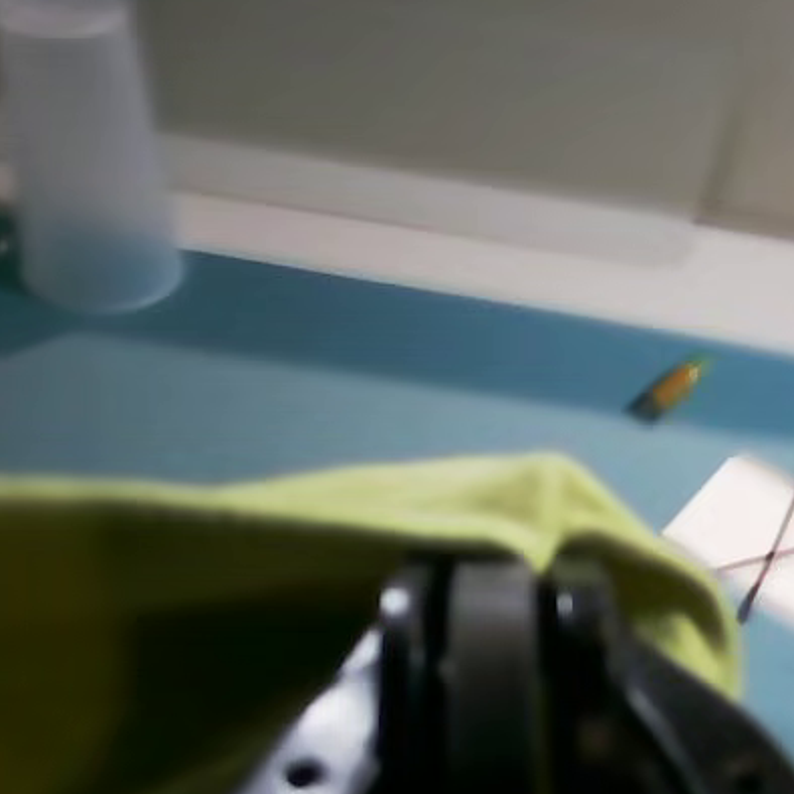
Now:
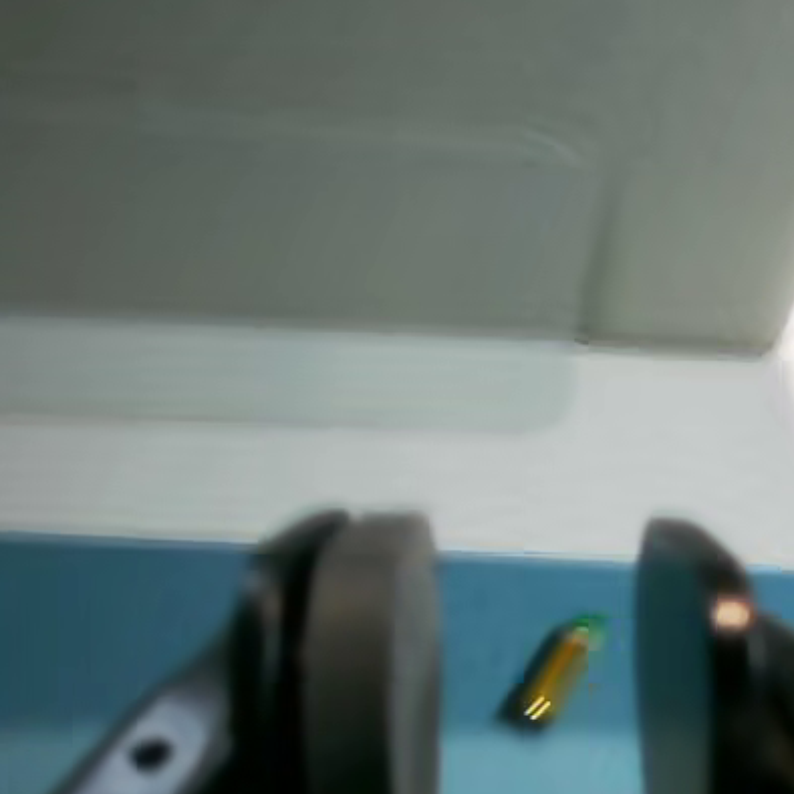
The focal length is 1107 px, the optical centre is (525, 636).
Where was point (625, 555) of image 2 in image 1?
[720, 339]
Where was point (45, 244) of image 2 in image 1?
[348, 87]
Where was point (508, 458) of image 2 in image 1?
[641, 275]
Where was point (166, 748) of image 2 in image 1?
on the gripper
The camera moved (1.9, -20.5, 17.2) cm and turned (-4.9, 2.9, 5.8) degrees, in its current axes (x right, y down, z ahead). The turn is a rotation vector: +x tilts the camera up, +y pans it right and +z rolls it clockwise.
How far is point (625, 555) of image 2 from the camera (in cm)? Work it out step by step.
In image 1: (720, 339)
Lens distortion: small
With the camera's turn undone = (720, 339) rotated by (4.9, -2.9, -5.8) degrees = (631, 222)
Shift in y = 222 - 555 = -333 px
Pixels from centre = 222 - 636 = -414 px
Depth = (focal length * move down - pixels from centre * move ahead) / shift = (1107 * (-20.5) - (-414) * 17.2) / (-333) = (-22693.5 - (-7120.8)) / (-333) = -15572.7 / (-333) = 46.8 cm
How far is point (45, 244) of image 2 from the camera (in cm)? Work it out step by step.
In image 1: (348, 87)
Lens distortion: small
With the camera's turn undone = (348, 87) rotated by (4.9, -2.9, -5.8) degrees = (217, -18)
Shift in y = -18 - 244 = -262 px
Pixels from centre = -18 - 636 = -654 px
Depth = (focal length * move down - pixels from centre * move ahead) / shift = (1107 * (-20.5) - (-654) * 17.2) / (-262) = (-22693.5 - (-11248.8)) / (-262) = -11444.7 / (-262) = 43.7 cm
